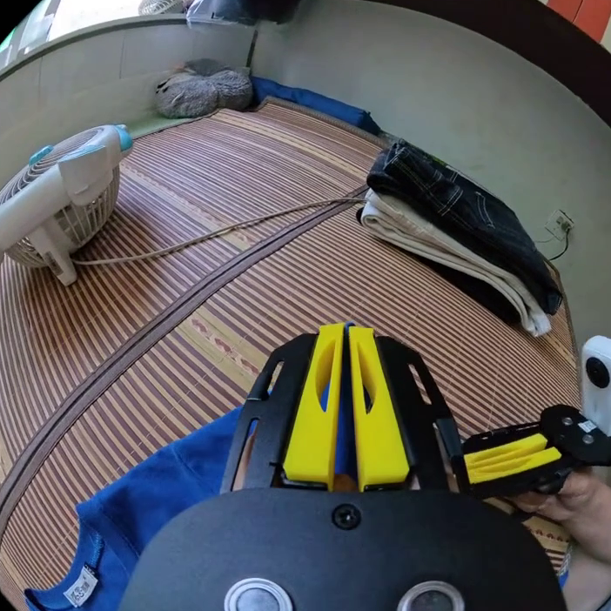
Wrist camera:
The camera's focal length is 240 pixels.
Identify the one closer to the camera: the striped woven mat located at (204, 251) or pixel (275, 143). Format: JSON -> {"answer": "striped woven mat located at (204, 251)"}
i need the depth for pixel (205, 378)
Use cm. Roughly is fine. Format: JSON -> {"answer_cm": 35}
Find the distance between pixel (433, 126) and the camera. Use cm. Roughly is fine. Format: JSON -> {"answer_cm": 122}
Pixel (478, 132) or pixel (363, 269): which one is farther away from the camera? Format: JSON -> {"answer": "pixel (478, 132)"}
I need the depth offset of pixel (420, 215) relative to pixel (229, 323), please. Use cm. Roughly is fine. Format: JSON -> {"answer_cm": 13}
